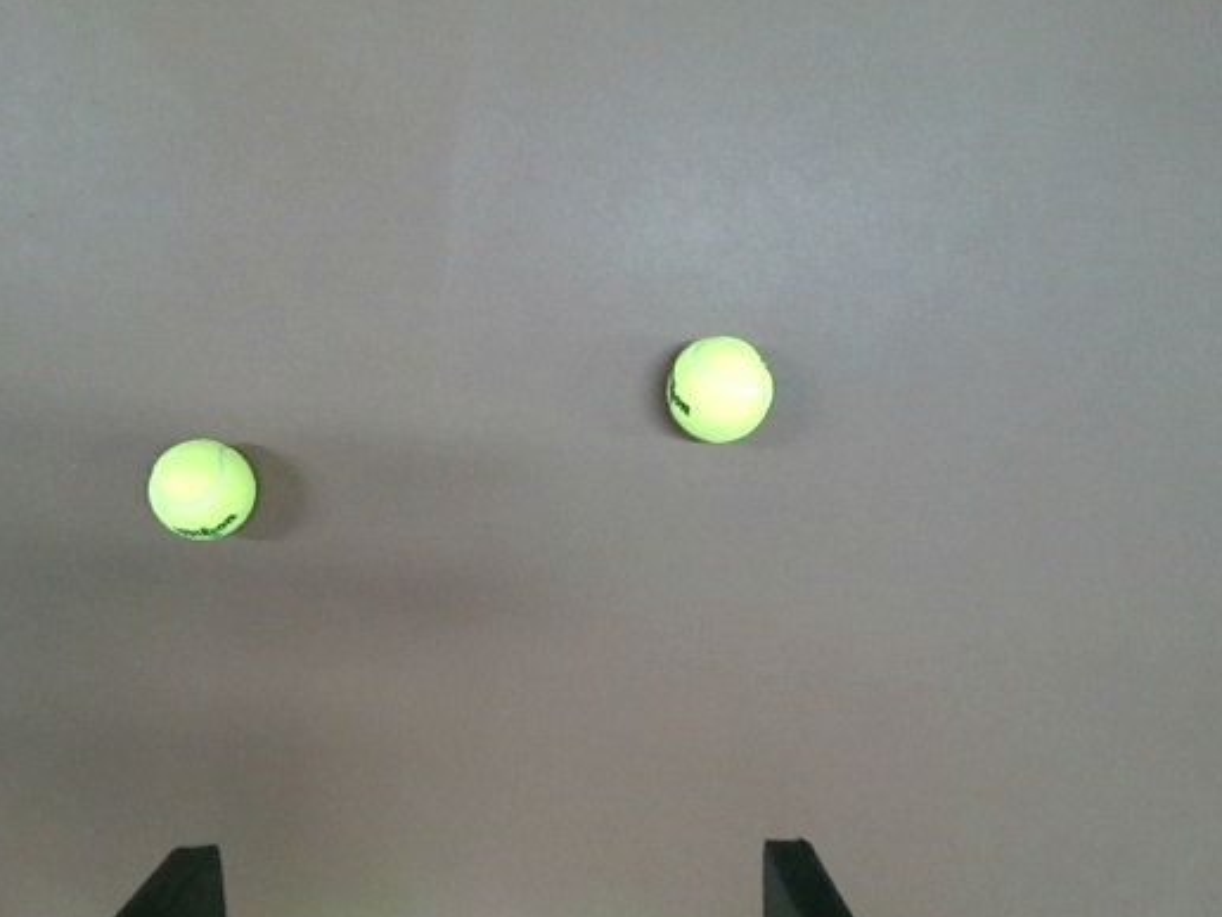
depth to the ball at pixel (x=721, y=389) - 57.8 centimeters
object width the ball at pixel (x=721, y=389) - 6.6 centimeters
